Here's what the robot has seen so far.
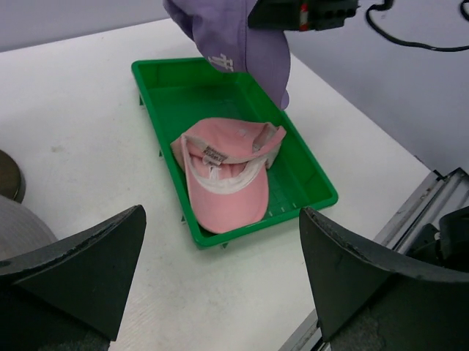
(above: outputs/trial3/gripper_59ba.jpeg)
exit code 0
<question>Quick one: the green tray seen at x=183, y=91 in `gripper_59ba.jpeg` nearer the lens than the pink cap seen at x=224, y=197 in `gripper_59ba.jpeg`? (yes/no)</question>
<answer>No.</answer>
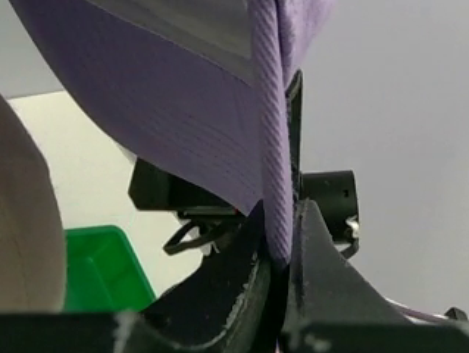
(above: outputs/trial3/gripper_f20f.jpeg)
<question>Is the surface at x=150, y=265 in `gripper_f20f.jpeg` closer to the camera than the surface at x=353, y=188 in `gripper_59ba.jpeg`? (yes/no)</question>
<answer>No.</answer>
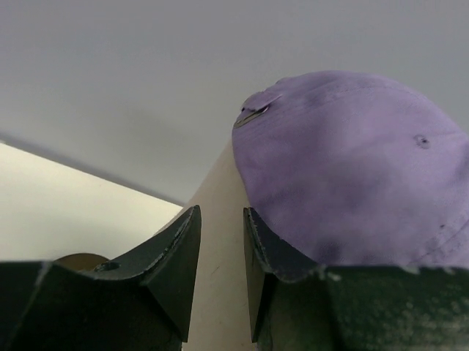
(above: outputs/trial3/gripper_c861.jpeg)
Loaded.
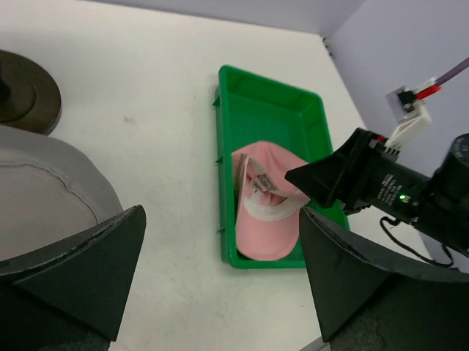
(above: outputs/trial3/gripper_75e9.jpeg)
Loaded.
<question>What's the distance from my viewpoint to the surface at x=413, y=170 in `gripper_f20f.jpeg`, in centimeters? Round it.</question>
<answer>92</answer>
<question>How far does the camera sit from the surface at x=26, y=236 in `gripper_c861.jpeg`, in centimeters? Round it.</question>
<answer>37</answer>
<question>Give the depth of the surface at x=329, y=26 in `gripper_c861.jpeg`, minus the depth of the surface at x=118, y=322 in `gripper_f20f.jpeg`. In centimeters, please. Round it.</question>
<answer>29</answer>
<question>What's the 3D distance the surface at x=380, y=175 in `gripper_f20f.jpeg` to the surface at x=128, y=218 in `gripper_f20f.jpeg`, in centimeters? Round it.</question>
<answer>41</answer>
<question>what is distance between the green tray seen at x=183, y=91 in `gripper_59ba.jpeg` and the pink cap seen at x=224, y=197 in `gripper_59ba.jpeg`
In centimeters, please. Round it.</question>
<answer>26</answer>
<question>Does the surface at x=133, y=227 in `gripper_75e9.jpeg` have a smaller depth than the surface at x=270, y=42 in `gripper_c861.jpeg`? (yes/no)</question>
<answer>Yes.</answer>
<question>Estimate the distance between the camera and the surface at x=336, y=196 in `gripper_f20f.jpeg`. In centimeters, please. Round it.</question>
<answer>42</answer>
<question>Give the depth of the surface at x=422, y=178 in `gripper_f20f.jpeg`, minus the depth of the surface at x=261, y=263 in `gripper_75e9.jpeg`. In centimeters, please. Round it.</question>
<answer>50</answer>
